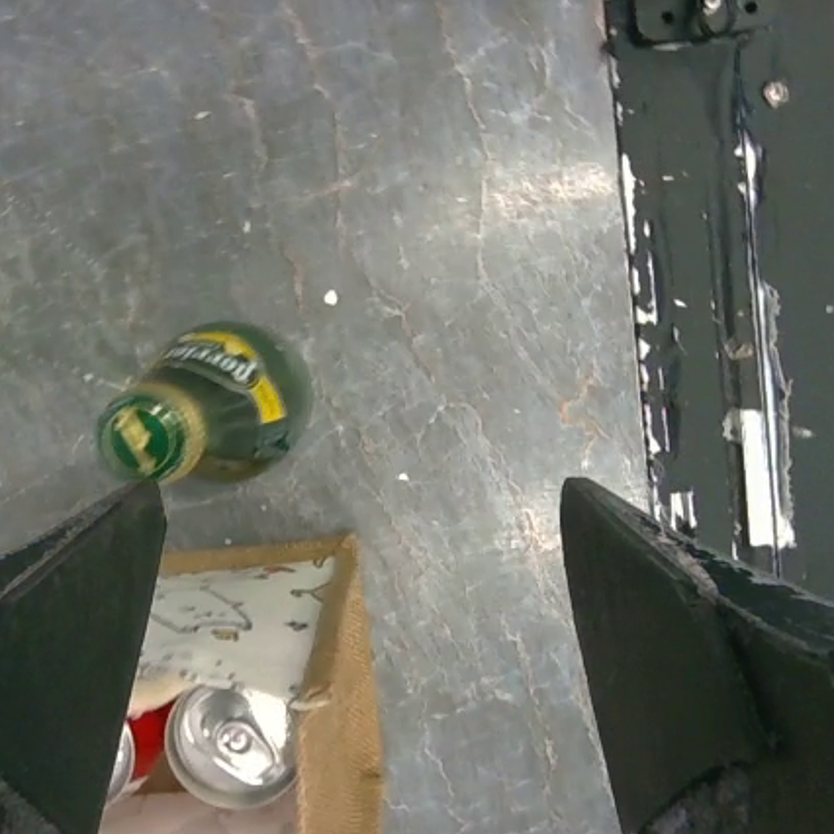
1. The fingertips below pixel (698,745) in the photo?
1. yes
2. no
2. no
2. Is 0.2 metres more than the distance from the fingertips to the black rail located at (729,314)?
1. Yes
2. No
2. No
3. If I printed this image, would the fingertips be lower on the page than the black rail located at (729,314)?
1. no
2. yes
2. yes
